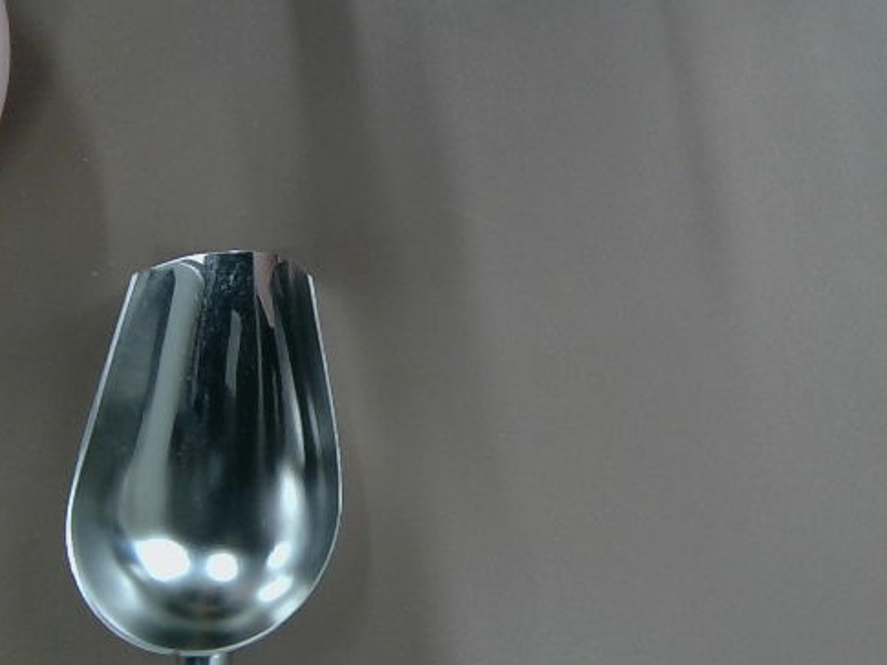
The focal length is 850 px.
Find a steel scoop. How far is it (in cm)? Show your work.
Location: (205, 494)
Endpoints: (171, 653), (262, 252)
Size in the image = sqrt((262 - 171)^2 + (653 - 252)^2) = 411 px
Real size ≈ 14.6 cm
Depth = focal length * real size / size in the image = 850 * 14.6 / 411 = 30.2 cm
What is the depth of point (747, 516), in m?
0.32
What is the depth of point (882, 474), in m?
0.32
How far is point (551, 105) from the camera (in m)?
0.34
